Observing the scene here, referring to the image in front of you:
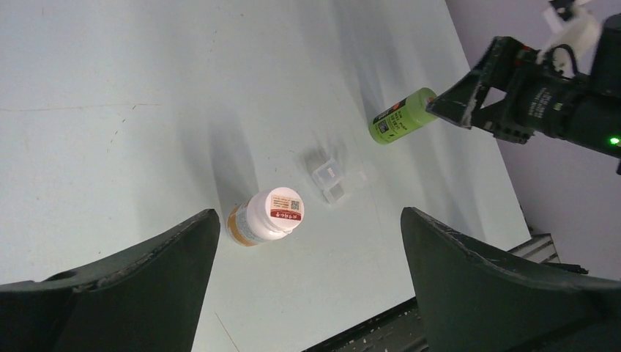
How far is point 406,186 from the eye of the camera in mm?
531

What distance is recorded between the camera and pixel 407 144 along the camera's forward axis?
1.843 ft

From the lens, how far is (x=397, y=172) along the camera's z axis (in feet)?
1.736

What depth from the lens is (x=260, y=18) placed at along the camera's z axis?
1.536 feet

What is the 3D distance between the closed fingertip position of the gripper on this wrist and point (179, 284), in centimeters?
6.4

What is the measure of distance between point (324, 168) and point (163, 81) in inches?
8.95

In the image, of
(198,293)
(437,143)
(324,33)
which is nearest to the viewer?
(198,293)

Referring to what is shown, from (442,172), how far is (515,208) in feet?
0.800

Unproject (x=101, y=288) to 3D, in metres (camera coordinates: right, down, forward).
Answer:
(-0.045, 0.024, 0.067)

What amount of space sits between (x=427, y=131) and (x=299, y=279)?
38.4cm

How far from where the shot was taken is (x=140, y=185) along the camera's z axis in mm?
324

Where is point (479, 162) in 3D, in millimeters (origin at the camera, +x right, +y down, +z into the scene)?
(355, -30, 669)

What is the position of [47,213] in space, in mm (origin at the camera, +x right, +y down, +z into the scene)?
(-238, 33, 279)

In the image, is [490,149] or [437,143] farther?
[490,149]

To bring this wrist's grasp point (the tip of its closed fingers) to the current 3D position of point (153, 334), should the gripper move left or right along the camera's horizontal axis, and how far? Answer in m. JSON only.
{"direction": "left", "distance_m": 0.044}

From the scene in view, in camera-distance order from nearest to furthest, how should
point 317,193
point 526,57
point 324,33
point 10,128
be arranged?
point 10,128 < point 526,57 < point 317,193 < point 324,33

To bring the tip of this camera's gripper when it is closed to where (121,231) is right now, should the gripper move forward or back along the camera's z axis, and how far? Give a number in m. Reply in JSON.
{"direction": "forward", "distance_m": 0.155}

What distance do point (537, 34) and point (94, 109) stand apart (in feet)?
2.841

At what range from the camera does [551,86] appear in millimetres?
303

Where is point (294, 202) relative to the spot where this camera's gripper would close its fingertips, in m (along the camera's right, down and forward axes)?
(-0.016, 0.005, 0.141)

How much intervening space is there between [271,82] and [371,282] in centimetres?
31.5

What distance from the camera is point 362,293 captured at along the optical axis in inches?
16.86

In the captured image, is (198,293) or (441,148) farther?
(441,148)

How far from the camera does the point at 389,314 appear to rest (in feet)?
1.448

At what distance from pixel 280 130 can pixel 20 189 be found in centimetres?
27.5

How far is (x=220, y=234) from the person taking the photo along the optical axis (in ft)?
1.157

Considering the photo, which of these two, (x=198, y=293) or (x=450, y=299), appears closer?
(x=450, y=299)
